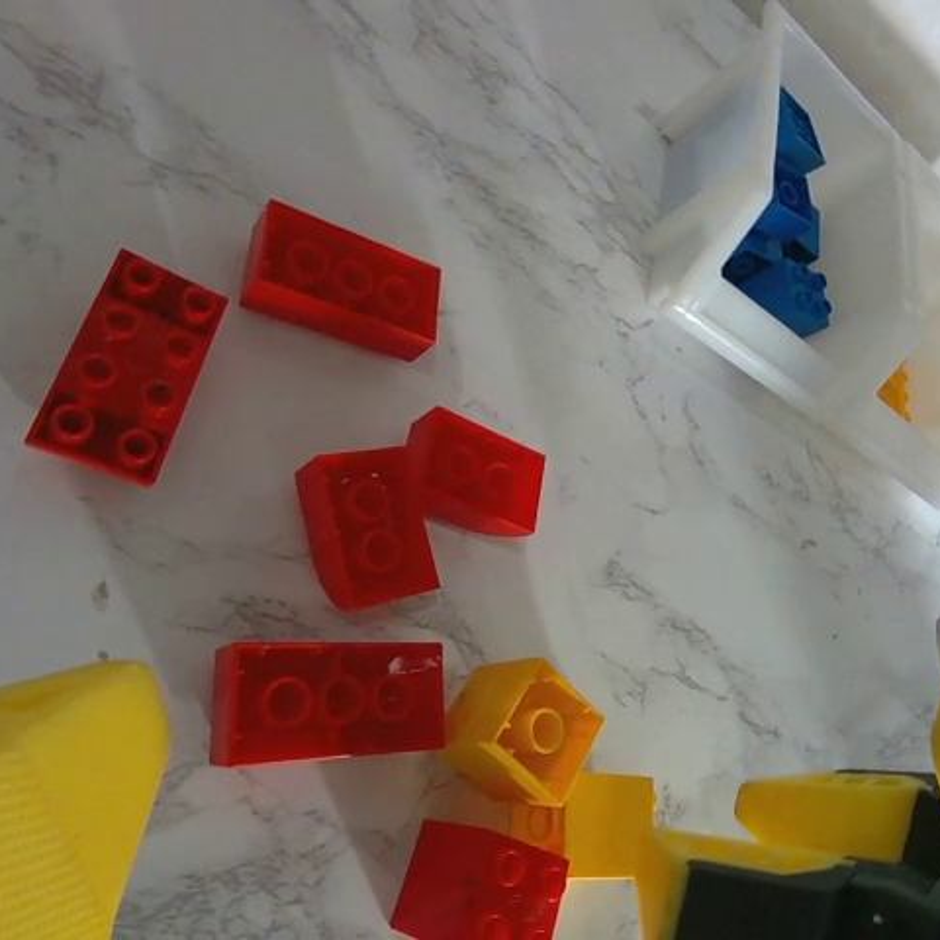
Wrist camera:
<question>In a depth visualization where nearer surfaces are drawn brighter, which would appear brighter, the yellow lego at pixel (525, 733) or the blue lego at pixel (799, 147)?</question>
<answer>The yellow lego.</answer>
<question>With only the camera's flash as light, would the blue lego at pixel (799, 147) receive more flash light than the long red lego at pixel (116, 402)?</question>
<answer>No.</answer>
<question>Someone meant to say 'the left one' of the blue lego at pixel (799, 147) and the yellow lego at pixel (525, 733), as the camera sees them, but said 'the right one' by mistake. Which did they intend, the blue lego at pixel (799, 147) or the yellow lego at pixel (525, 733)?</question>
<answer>The yellow lego.</answer>
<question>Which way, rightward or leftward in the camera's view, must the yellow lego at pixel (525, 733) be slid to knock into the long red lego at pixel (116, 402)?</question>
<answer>Leftward.</answer>
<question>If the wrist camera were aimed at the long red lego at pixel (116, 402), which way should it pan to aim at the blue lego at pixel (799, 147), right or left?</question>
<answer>Right.</answer>
